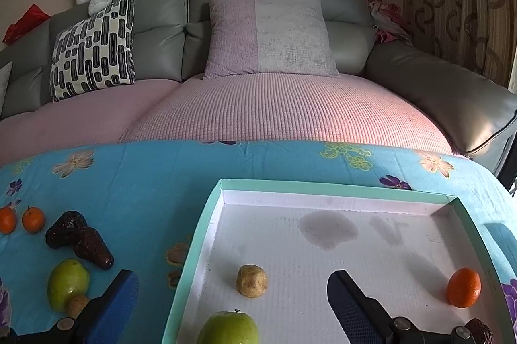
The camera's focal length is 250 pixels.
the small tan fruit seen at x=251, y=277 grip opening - 2 cm
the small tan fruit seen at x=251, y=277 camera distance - 17 cm
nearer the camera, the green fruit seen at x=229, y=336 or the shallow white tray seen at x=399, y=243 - the green fruit
